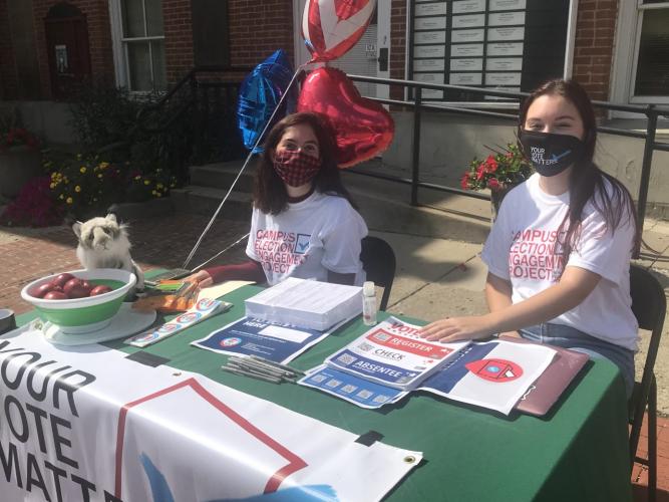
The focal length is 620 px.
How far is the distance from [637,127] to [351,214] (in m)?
4.26

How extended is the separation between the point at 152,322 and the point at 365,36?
603cm

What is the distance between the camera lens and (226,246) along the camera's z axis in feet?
19.0

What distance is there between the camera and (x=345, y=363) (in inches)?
65.1

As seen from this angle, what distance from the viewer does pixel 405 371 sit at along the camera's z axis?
1.59 m

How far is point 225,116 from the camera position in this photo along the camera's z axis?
791 cm

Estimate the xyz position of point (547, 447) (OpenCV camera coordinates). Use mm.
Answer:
(443, 408, 1291)

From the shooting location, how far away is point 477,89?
510 centimetres

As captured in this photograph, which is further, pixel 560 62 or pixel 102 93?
pixel 102 93

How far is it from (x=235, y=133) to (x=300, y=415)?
689 centimetres

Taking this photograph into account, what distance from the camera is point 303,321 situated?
1.90 metres

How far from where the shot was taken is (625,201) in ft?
6.65

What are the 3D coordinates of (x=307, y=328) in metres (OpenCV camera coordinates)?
(-0.08, 0.24, 1.89)

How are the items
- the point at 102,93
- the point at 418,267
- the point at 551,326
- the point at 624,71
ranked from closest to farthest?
the point at 551,326, the point at 418,267, the point at 624,71, the point at 102,93

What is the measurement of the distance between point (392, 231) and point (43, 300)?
427 cm

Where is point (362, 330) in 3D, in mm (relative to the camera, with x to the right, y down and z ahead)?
(85, 242, 1879)

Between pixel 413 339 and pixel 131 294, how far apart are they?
1.02m

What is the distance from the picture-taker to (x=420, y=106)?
218 inches

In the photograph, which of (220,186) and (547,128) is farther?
(220,186)

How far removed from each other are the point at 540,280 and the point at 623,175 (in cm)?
399

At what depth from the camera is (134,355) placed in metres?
1.76

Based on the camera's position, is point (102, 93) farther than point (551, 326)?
Yes

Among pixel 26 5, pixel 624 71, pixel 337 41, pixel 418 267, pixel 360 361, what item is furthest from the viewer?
pixel 26 5
